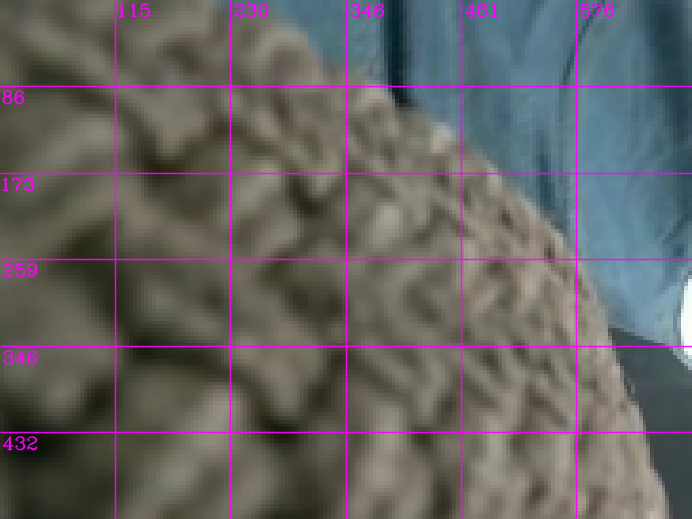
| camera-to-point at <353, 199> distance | 0.05 m. |
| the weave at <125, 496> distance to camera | 0.04 m. |
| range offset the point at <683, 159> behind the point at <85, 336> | 0.39 m. |
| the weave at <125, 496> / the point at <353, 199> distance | 0.02 m. |
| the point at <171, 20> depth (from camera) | 0.05 m. |
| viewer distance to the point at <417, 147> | 0.06 m. |
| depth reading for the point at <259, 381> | 0.05 m. |
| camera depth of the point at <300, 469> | 0.05 m. |
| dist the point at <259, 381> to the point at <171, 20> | 0.02 m. |
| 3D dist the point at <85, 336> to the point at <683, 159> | 0.43 m. |
